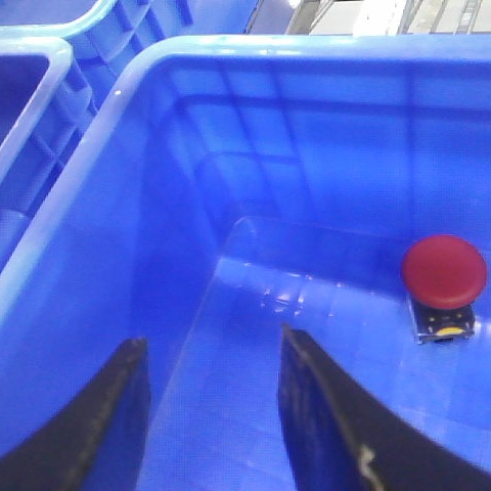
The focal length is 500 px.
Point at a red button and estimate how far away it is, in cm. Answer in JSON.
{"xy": [444, 270], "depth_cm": 24.7}
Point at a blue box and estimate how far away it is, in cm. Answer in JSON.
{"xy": [253, 181], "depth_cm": 34.5}
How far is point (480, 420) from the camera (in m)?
0.277
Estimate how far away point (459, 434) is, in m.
0.277
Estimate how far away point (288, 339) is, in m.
0.111
